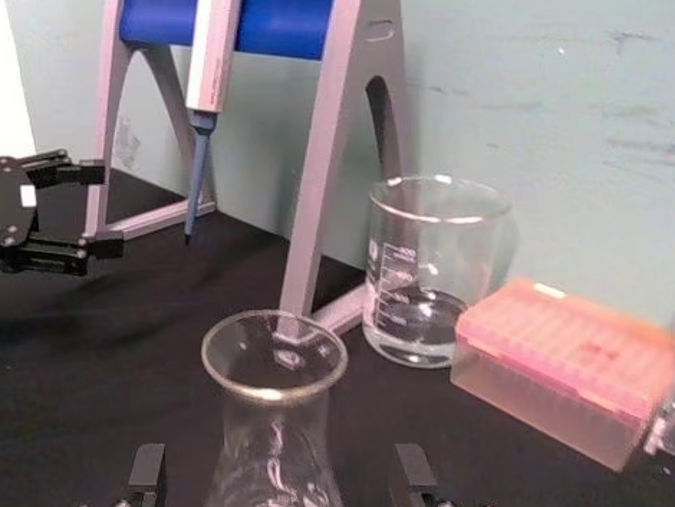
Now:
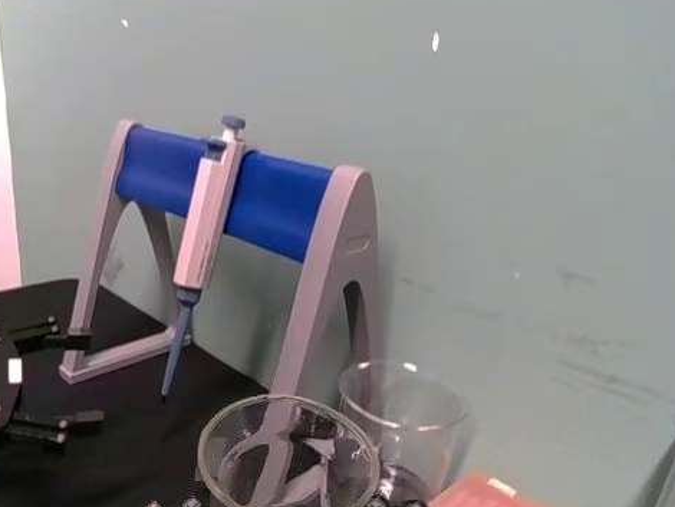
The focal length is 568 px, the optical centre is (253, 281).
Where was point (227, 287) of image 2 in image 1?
[245, 140]
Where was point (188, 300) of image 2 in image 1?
[204, 127]
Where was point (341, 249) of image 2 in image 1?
[362, 33]
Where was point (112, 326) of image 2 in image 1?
[131, 200]
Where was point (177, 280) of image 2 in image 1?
[190, 106]
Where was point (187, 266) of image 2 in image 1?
[199, 88]
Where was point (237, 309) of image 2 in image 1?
[258, 163]
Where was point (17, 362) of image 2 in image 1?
[30, 188]
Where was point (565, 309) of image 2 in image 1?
[617, 79]
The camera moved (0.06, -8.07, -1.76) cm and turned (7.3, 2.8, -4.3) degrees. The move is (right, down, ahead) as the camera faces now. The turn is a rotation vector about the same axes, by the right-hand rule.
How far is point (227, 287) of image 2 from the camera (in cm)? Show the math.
Same point in image 1: (245, 140)
Lens distortion: small
With the camera's turn undone = (245, 140) rotated by (-7.3, -2.8, 4.3) degrees = (225, 213)
Shift in y = 213 - 287 = -74 px
Pixels from centre = 213 - 281 = -68 px
Depth = (focal length * move down - pixels from centre * move ahead) / shift = (568 * (-8.07) - (-68) * (-1.76)) / (-74) = (-4583.76 - 119.68) / (-74) = -4703.44 / (-74) = 63.6 cm
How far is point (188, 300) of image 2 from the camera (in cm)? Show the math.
Same point in image 1: (204, 127)
Lens distortion: small
With the camera's turn undone = (204, 127) rotated by (-7.3, -2.8, 4.3) degrees = (186, 198)
Shift in y = 198 - 300 = -102 px
Pixels from centre = 198 - 281 = -83 px
Depth = (focal length * move down - pixels from centre * move ahead) / shift = (568 * (-8.07) - (-83) * (-1.76)) / (-102) = (-4583.76 - 146.08) / (-102) = -4729.84 / (-102) = 46.4 cm
